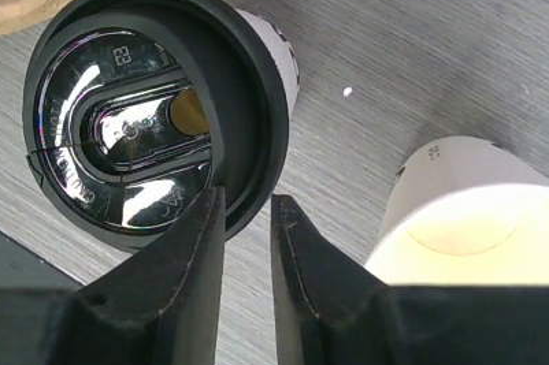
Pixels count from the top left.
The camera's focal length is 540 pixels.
[INFO] approach-axis distance from fingertips to the uncovered paper cup at (474, 218) (centimetres): 5.9
[INFO] the uncovered paper cup at (474, 218) offset left or right of the gripper (centimetres; positive means left): -11.1
